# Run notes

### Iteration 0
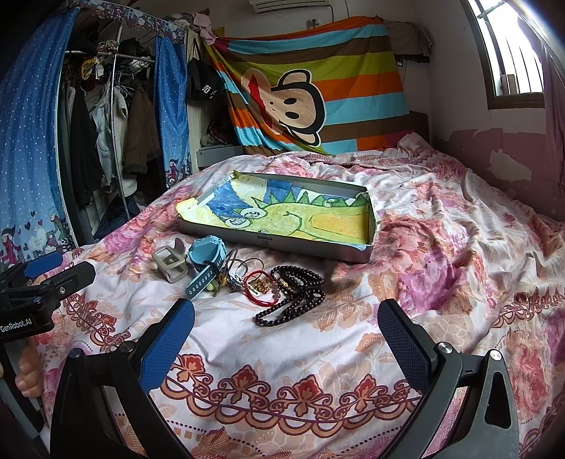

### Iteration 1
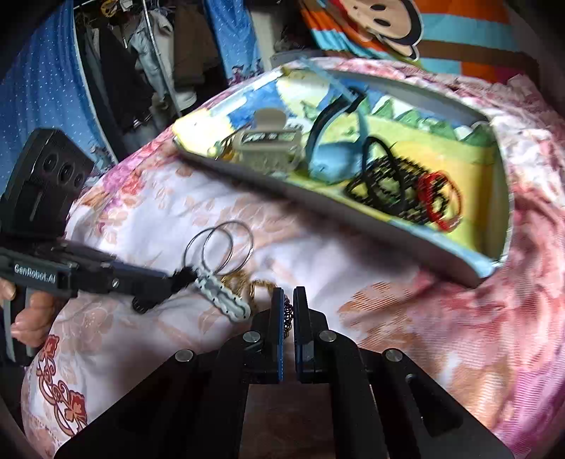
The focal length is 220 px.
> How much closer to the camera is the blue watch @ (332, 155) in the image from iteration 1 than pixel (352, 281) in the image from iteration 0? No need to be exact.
3 inches
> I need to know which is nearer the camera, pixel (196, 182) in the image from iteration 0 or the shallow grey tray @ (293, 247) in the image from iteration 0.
the shallow grey tray @ (293, 247) in the image from iteration 0
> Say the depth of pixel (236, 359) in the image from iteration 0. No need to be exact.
approximately 6 inches
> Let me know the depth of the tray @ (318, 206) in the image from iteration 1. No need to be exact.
approximately 6 inches
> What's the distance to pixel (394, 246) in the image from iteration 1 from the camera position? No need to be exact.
approximately 5 inches
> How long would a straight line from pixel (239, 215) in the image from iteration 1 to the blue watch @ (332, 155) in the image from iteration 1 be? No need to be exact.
approximately 3 inches
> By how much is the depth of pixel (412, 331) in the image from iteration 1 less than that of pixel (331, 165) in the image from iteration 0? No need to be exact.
42 inches
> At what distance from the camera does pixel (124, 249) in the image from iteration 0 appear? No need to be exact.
approximately 13 inches
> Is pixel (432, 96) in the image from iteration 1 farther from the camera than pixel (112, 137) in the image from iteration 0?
nope
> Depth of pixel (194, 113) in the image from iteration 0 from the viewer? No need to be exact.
approximately 52 inches
